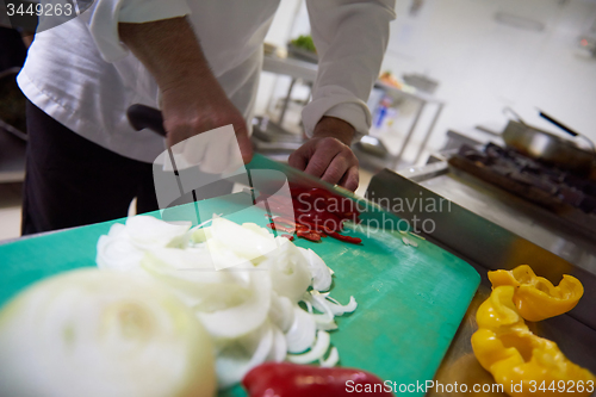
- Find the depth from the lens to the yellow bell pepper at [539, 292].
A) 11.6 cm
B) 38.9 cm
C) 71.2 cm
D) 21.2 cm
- B
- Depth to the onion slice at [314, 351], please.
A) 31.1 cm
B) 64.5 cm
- A
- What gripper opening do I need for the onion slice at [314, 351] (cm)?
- 1.0 cm.
